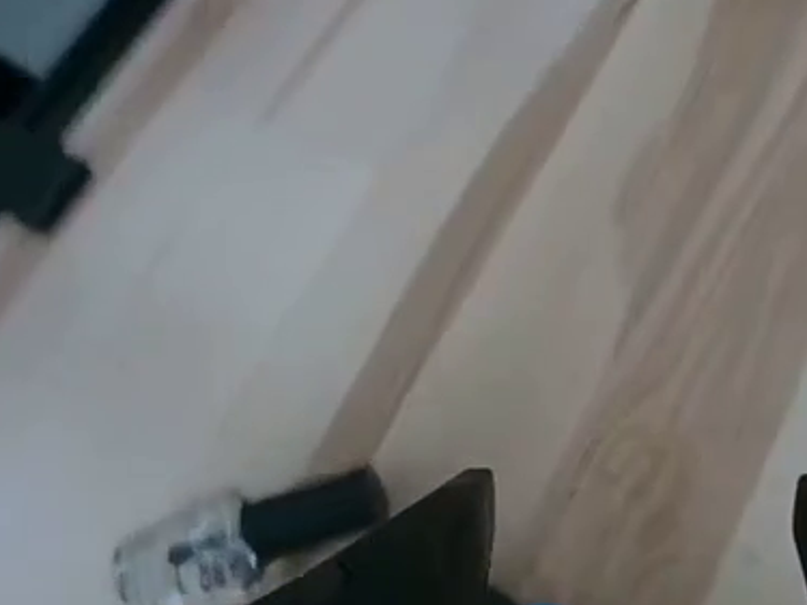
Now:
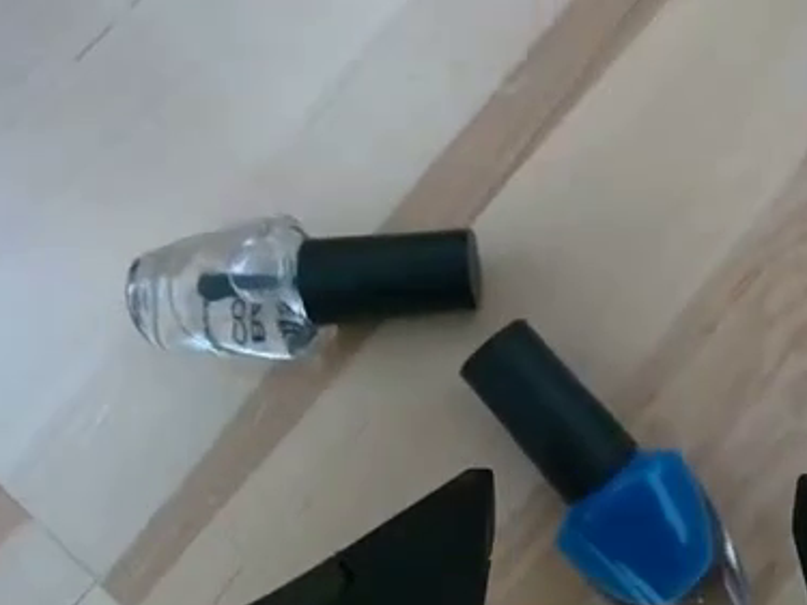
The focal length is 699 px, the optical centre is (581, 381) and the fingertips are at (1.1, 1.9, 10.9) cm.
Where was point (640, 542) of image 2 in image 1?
out of view
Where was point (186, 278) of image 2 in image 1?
[158, 552]
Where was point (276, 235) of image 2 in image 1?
[224, 504]
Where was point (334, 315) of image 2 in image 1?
[277, 552]
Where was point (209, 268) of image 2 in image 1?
[175, 540]
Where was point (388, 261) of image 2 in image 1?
[310, 509]
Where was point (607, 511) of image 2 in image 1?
out of view
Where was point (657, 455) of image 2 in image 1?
out of view
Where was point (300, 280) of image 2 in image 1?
[245, 534]
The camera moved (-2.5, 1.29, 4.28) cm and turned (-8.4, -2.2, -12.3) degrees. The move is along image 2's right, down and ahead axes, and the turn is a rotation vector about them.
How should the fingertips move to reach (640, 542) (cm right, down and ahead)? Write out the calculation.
In image 1: out of view, so can't triangulate
Estimated depth ~ 11.6 cm
Right of the camera = (x - centre x) * depth / focal length = (640 - 581) * 11.6 / 699 = 1.0 cm
Down from the camera = (y - centre y) * depth / focal length = (542 - 381) * 11.6 / 699 = 2.7 cm
From the fingertips = (right, down, depth) - fingertips = (1.0, 2.7, 11.6) - (1.1, 1.9, 10.9) = (-0.1, 0.8, 0.7) cm
Is that point where the fingertips would close? maybe
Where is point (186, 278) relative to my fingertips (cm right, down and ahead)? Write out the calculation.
In image 1: (158, 552)
Lens distortion: small
Corrected for the turn = (158, 552) rotated by (8.4, 2.2, 12.3) degrees = (185, 358)
Shift in y = 358 - 278 = 80 px
Pixels from centre = 358 - 381 = -23 px
Depth = (focal length * move down - pixels from centre * move ahead) / shift = (699 * 1.29 - (-23) * 4.28) / 80 = (901.71 - (-98.44)) / 80 = 1000.15 / 80 = 12.5 cm
Right of the camera = (x - centre x) * depth / focal length = (186 - 581) * 12.5 / 699 = -7.1 cm
Down from the camera = (y - centre y) * depth / focal length = (278 - 381) * 12.5 / 699 = -1.8 cm
From the fingertips = (right, down, depth) - fingertips = (-7.1, -1.8, 12.5) - (1.1, 1.9, 10.9) = (-8.2, -3.7, 1.6) cm
Is that point where the fingertips would close? no
